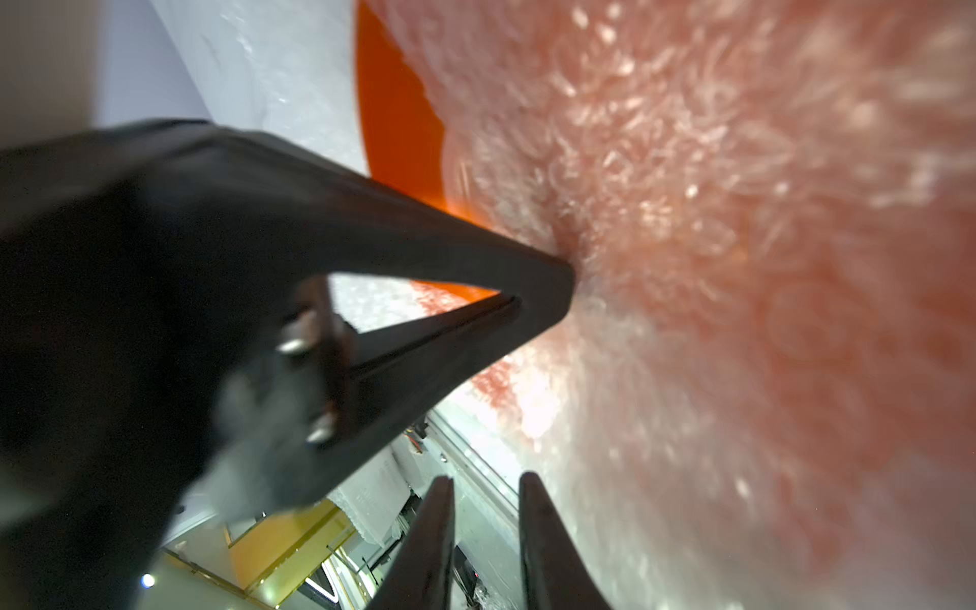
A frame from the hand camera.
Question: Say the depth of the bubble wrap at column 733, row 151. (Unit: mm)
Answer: About 55 mm.

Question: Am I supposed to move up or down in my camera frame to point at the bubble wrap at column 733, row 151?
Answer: Up.

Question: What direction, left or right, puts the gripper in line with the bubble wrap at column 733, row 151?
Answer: Right.

